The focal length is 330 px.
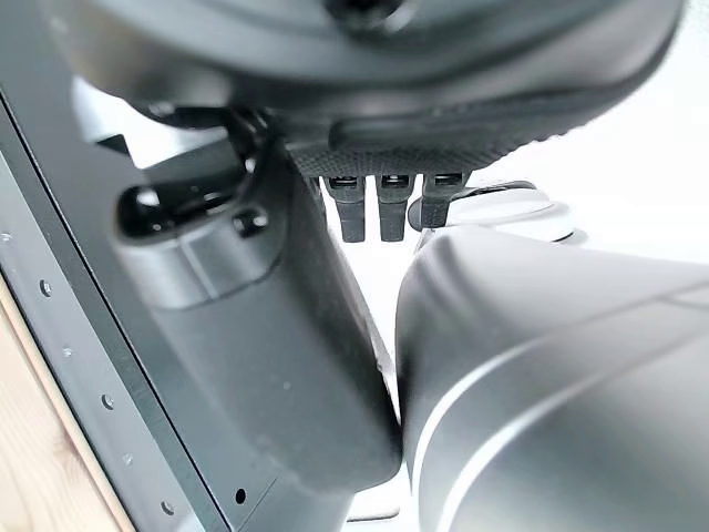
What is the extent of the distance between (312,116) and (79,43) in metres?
0.032

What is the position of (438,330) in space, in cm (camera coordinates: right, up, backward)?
(2.0, -1.3, -8.1)

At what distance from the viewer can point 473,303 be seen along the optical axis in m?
0.077

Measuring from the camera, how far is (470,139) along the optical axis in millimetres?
57

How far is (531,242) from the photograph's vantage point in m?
0.112

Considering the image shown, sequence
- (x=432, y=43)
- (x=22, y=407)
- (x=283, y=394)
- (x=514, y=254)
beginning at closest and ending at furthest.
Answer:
1. (x=432, y=43)
2. (x=283, y=394)
3. (x=514, y=254)
4. (x=22, y=407)

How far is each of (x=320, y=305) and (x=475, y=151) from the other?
0.042 m

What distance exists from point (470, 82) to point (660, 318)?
6.2 cm

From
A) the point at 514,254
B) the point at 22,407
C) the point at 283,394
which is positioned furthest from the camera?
the point at 22,407

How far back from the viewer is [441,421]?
68 mm

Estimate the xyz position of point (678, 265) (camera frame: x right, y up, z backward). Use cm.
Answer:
(16.0, 0.5, -16.5)

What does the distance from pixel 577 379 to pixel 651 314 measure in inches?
1.32

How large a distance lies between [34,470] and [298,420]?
0.333m

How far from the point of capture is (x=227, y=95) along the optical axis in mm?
45

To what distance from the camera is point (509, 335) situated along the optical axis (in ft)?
0.212

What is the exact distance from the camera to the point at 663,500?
0.034 meters

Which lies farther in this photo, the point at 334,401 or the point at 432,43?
the point at 334,401

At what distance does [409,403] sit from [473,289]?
0.033 metres

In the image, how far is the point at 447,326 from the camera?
0.078 meters

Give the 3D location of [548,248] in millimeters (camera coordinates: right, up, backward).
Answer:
(65, 9, -113)

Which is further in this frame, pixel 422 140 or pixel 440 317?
pixel 440 317

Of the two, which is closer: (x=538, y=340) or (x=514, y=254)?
(x=538, y=340)

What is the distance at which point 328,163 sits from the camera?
0.073 meters
